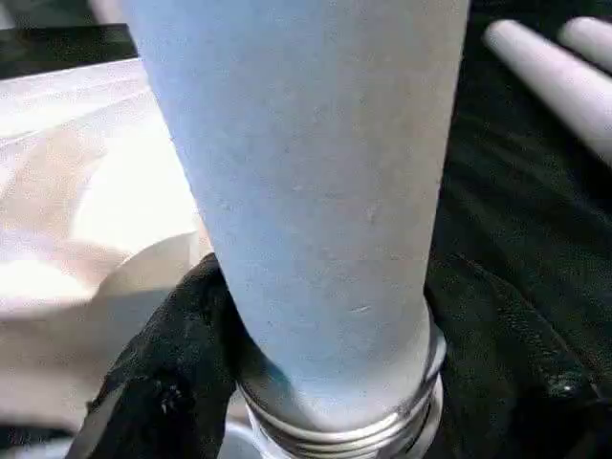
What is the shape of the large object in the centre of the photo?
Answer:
It is a long, rounded rod that tapers towards its lower end.
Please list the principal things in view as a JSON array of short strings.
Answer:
["large pale tapered rod", "two pale rods in the background", "shiny metallic rings", "black gripper fingers", "black surface", "bright pale area on the left"]
Quick one: depth of the leg at pixel (x=306, y=183)?
Answer:
5.0 cm
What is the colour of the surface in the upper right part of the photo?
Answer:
Black
